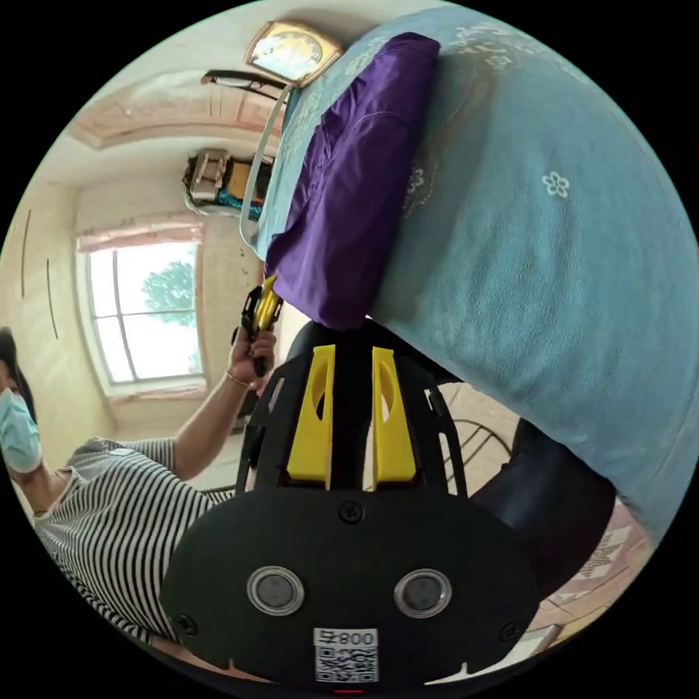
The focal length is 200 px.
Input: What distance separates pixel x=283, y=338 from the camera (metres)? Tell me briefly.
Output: 2.6 m or so.
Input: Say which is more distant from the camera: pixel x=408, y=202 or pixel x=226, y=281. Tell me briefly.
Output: Looks like pixel x=226, y=281.
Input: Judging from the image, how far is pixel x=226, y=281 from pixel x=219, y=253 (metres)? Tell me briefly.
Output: roughly 0.5 m
